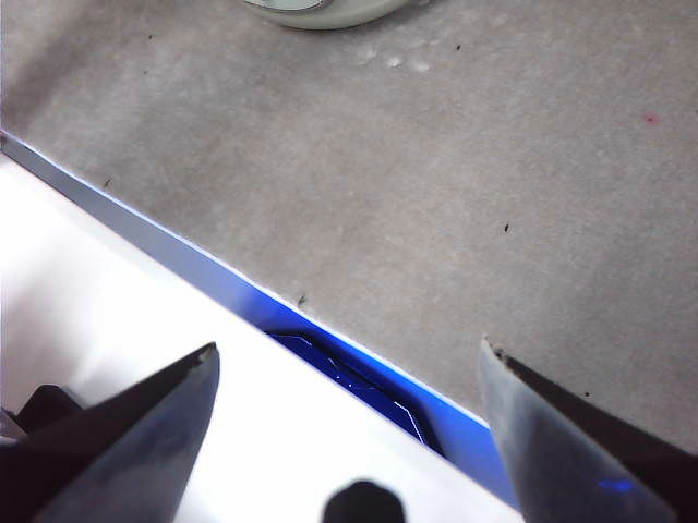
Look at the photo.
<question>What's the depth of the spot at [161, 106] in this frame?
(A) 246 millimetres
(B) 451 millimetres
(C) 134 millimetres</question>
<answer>B</answer>
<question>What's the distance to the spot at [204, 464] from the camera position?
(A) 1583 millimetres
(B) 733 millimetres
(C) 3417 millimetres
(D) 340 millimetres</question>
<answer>D</answer>
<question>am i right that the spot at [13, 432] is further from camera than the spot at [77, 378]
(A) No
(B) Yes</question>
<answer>A</answer>
